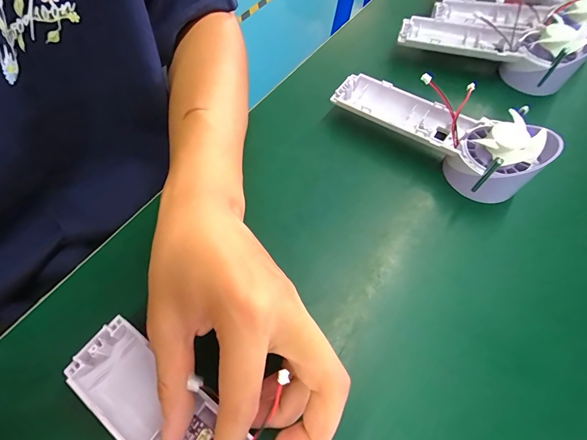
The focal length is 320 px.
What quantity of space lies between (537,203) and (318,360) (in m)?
0.25

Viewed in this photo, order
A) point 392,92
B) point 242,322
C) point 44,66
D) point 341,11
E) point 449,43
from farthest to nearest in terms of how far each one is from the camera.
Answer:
1. point 341,11
2. point 449,43
3. point 392,92
4. point 44,66
5. point 242,322

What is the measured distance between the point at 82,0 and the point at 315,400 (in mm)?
276

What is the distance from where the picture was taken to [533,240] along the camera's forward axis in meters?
0.32

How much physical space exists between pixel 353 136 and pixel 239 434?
0.841 feet

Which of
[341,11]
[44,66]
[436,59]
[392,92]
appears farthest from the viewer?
[341,11]

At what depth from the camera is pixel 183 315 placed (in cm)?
15.8

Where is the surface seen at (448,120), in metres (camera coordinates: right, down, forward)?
(0.131, -0.085, 0.268)

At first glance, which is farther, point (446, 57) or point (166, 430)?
point (446, 57)

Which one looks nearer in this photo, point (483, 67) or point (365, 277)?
point (365, 277)

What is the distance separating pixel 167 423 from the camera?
16.0cm

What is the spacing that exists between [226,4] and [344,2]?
101.7 cm

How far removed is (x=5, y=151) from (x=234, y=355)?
217 millimetres

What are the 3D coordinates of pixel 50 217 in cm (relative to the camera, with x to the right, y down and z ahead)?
(-20.4, -0.2, 26.9)

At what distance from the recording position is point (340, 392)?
5.80 inches

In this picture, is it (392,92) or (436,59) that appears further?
(436,59)

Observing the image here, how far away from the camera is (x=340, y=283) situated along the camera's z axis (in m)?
0.23

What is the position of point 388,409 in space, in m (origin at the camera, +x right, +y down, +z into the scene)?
(0.121, 0.240, 0.403)

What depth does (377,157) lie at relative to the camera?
11.86 inches

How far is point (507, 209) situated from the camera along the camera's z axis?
0.28 meters

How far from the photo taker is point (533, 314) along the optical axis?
1.267 feet

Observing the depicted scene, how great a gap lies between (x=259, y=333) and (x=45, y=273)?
0.835 feet

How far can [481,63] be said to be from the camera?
1.126 ft
